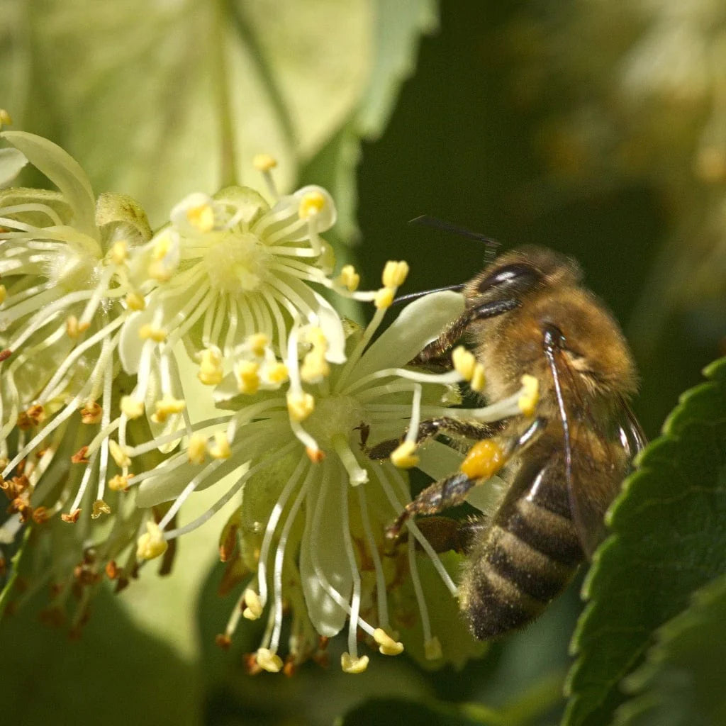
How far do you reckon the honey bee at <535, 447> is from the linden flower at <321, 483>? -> 0.7 cm
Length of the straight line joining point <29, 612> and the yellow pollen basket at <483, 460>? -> 2.1 cm
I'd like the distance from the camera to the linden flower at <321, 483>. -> 5.8 cm
